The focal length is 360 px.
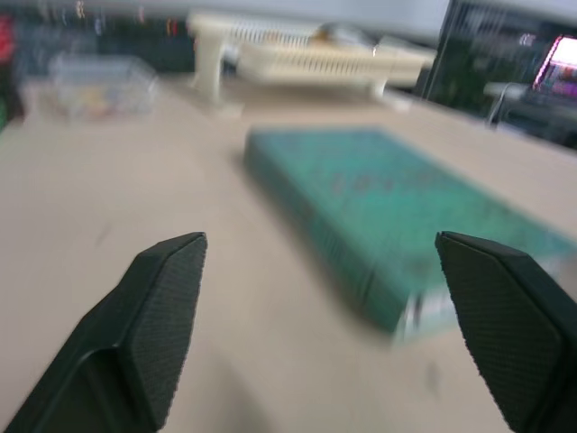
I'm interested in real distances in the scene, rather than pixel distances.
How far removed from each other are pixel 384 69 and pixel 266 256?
18.93 inches

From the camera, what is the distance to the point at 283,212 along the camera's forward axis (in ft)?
0.861

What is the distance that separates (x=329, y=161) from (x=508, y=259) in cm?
23.0

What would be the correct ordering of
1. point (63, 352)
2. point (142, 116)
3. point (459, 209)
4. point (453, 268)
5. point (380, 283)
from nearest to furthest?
point (63, 352) → point (453, 268) → point (380, 283) → point (459, 209) → point (142, 116)

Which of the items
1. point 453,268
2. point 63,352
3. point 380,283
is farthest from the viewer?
point 380,283

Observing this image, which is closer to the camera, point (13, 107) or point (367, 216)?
point (367, 216)

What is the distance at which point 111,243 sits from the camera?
0.690 feet

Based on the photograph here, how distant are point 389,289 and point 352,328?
0.028 meters

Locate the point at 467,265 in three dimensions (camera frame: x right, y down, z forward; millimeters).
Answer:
(44, 12, 86)

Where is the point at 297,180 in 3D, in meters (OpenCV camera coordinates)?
(0.007, -0.027, 0.258)

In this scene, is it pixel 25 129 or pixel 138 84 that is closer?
pixel 25 129

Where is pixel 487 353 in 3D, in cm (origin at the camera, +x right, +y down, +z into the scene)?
(4.4, 3.0, 7.7)

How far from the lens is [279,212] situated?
0.262 meters

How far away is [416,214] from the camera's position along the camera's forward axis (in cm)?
24.1

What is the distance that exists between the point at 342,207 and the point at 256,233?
0.059 meters

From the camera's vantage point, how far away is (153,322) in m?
0.066

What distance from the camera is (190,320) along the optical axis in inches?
3.43

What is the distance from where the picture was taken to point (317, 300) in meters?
0.194

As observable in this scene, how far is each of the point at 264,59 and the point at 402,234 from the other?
32.5 cm

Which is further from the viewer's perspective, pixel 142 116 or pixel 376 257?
pixel 142 116

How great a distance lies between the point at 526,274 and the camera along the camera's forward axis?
0.226ft

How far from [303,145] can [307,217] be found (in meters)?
0.101

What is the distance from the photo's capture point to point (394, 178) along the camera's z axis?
288 millimetres
